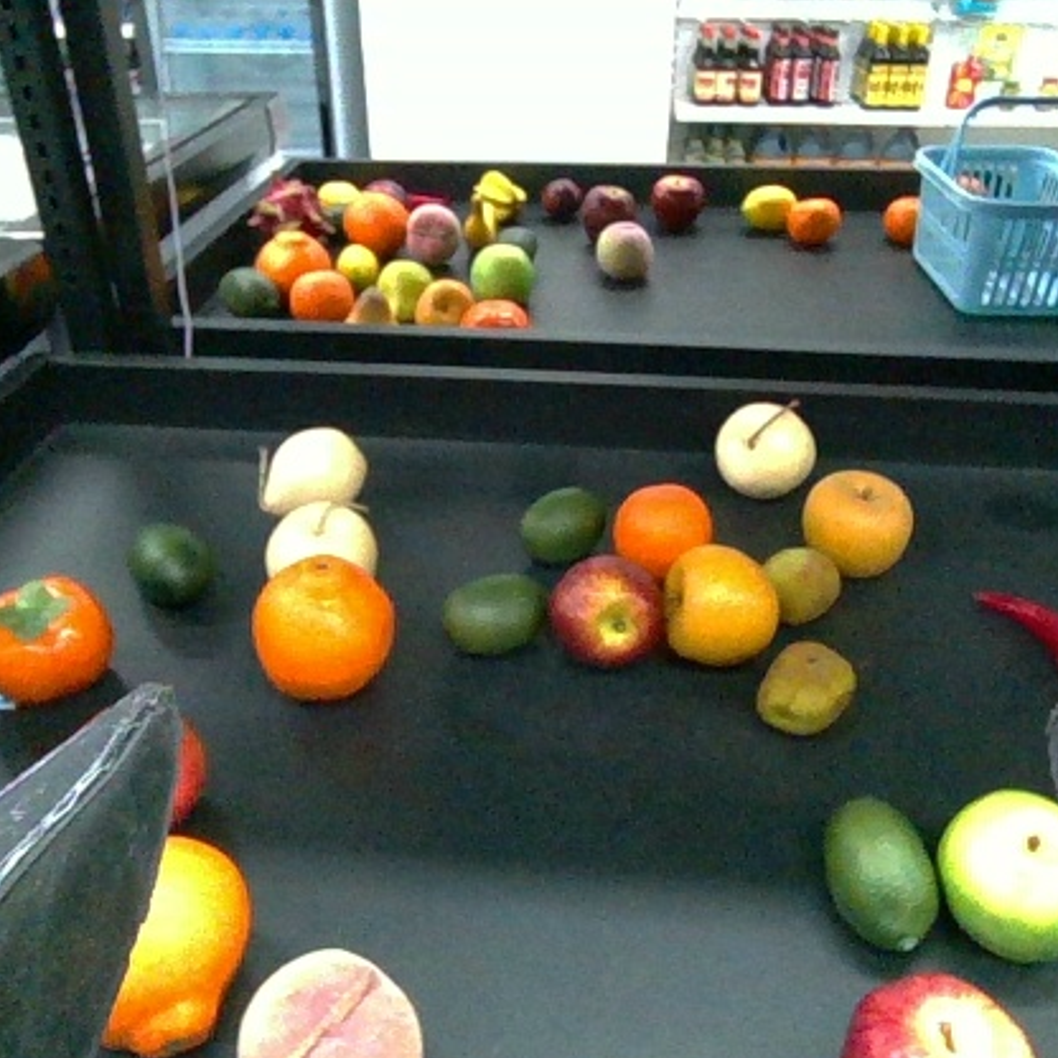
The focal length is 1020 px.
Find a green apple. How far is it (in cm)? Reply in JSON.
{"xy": [1021, 876], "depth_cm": 51.9}
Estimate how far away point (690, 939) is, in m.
0.551
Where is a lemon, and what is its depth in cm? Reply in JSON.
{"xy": [189, 939], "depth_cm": 48.4}
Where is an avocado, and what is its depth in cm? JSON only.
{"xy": [878, 871], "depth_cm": 53.6}
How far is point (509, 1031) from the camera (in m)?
0.508
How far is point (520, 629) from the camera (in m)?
0.742
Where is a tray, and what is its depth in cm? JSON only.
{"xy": [550, 853], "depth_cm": 60.1}
